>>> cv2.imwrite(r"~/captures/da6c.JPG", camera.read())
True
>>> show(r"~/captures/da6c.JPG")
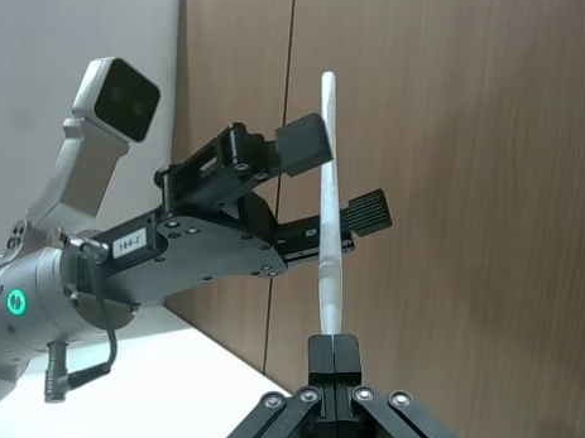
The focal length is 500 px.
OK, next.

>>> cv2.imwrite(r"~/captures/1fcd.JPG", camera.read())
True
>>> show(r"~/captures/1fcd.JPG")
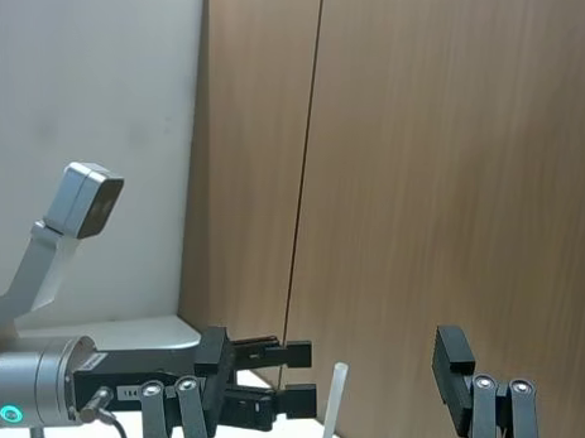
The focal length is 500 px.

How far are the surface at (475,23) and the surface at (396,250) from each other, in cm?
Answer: ~24.8 cm
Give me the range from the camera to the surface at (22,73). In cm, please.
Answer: ~81.6 cm
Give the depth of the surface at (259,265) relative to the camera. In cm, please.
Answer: ~79.7 cm
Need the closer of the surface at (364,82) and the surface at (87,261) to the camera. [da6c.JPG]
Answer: The surface at (87,261)
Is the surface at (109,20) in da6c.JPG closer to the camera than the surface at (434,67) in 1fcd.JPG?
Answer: Nope
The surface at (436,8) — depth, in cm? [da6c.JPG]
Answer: ~49.2 cm
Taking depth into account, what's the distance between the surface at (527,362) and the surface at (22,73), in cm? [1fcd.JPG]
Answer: ~83.4 cm
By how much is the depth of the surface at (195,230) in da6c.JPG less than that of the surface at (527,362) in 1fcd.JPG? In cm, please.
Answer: 19.5 cm
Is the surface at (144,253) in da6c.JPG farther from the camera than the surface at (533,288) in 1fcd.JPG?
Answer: Nope
